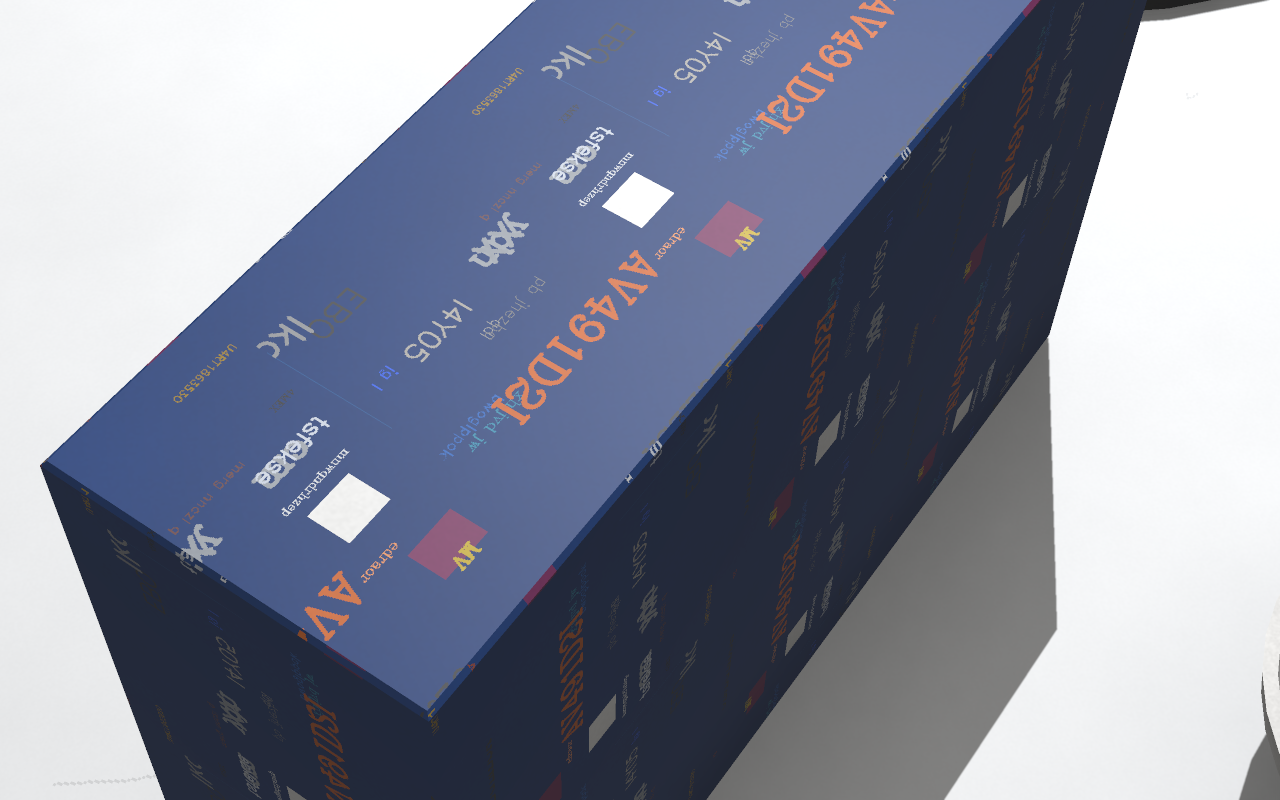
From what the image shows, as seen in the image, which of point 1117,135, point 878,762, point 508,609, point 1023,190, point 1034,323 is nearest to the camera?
point 508,609

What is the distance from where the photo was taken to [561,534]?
0.905 feet

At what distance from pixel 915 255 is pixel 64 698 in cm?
20.4

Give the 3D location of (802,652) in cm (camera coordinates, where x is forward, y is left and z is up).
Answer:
(43.1, -3.4, -5.2)

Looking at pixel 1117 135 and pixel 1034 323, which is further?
pixel 1117 135

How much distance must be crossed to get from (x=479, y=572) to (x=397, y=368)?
0.036 meters

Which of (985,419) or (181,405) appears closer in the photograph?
(181,405)

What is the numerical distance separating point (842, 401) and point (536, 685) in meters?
0.093

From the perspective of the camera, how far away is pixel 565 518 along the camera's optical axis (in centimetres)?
27.7

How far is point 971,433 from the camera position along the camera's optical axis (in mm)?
471

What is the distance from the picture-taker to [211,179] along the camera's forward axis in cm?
51.9

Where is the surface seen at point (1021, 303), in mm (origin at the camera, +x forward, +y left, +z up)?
(448, -82, 21)

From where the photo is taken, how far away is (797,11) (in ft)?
1.103

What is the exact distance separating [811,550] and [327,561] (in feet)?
0.462

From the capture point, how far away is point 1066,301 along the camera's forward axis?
501 mm

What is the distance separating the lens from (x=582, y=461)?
283 millimetres

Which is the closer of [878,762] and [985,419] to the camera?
[878,762]

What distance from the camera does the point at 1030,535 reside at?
18.16 inches

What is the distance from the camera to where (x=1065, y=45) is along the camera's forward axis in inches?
14.55

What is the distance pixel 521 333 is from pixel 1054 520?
20.4cm

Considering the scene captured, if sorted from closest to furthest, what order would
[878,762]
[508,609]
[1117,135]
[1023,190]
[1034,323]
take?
[508,609], [1023,190], [878,762], [1034,323], [1117,135]

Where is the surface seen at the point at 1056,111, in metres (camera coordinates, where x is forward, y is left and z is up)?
(0.388, -0.078, 0.054)

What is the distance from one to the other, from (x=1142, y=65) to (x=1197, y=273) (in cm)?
7.2
